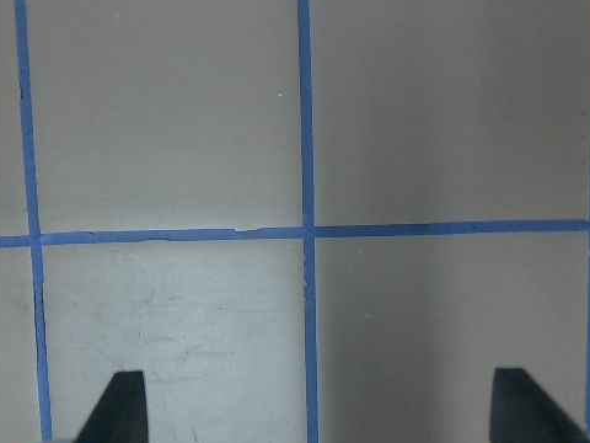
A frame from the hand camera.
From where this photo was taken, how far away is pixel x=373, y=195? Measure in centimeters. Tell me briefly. The depth is 48.7 cm.
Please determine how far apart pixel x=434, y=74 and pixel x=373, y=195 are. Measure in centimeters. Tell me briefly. About 11.2 cm apart.
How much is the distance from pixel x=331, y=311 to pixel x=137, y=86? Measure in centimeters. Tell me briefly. Just about 25.4 cm.
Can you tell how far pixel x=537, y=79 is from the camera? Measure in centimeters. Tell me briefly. Depth: 48.5 cm.
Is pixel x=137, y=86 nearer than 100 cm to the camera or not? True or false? true
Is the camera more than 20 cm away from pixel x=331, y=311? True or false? true
